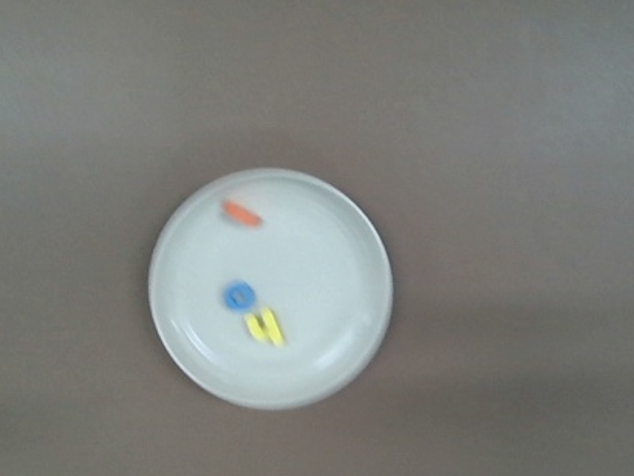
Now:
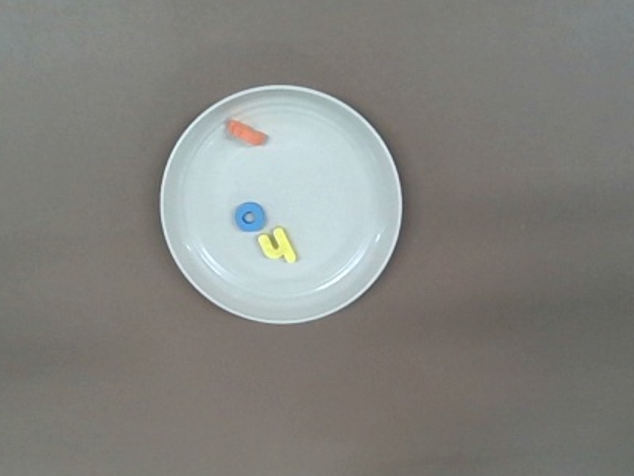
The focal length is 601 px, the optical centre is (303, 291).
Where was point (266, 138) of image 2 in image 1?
[260, 220]
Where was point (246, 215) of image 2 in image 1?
[235, 295]
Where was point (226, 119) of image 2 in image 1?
[221, 199]
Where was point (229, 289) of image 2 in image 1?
[213, 370]
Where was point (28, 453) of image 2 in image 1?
out of view
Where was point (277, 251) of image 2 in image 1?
[264, 332]
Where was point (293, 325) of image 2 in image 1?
[275, 410]
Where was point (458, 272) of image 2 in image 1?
[442, 362]
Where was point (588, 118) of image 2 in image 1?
[564, 219]
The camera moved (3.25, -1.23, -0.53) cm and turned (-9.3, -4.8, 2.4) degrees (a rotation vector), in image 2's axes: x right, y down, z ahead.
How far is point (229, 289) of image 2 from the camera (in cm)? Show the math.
Same point in image 1: (213, 370)
Lens distortion: small
Without the rotation = (213, 370) rotated by (9.3, 4.8, -2.4) degrees = (266, 274)
Shift in x = 266 - 229 = 37 px
Pixels from centre = 266 - 303 = -37 px
Depth = (focal length * move right - pixels from centre * move ahead) / shift = (601 * 3.25 - (-37) * (-0.53)) / 37 = (1953.25 - 19.61) / 37 = 1933.64 / 37 = 52.3 cm
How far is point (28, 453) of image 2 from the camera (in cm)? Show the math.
Same point in image 1: out of view, so can't triangulate
Depth by eye: about 59.4 cm
